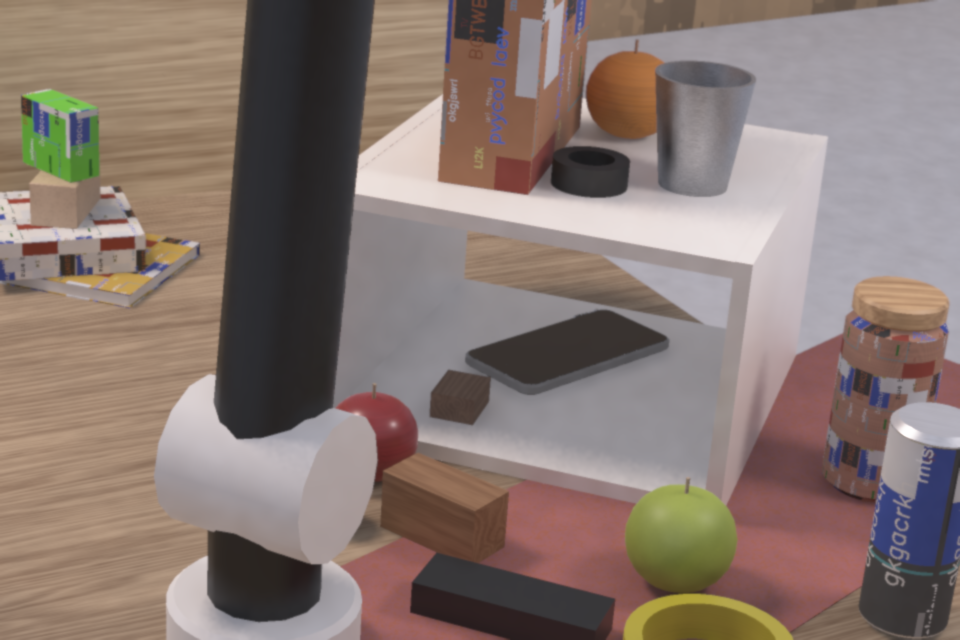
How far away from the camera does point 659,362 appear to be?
1402 millimetres

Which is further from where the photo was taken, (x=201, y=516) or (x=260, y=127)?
(x=201, y=516)

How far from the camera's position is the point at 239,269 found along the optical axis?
940 millimetres

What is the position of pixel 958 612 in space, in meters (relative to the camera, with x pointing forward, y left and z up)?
(1.122, -0.290, -0.177)

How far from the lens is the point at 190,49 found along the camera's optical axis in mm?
1657

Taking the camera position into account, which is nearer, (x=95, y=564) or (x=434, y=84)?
(x=95, y=564)

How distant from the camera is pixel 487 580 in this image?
1.078m

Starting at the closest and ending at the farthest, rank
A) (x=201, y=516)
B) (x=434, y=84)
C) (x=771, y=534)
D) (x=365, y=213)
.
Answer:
(x=201, y=516) → (x=771, y=534) → (x=365, y=213) → (x=434, y=84)

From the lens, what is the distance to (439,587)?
3.503ft

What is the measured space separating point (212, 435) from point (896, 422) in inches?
15.27

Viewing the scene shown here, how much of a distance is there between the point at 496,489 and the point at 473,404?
0.144 meters

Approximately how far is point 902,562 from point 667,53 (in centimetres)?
381.9

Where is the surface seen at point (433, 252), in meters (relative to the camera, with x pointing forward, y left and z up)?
(1.439, 0.036, 0.053)

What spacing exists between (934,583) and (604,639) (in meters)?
0.194

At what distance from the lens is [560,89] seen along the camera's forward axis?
50.04 inches

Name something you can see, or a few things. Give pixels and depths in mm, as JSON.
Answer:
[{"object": "box", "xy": [60, 135], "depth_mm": 1471}, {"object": "phone", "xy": [566, 351], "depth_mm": 1389}]

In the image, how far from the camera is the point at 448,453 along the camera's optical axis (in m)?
1.252

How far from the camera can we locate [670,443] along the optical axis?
4.193 ft
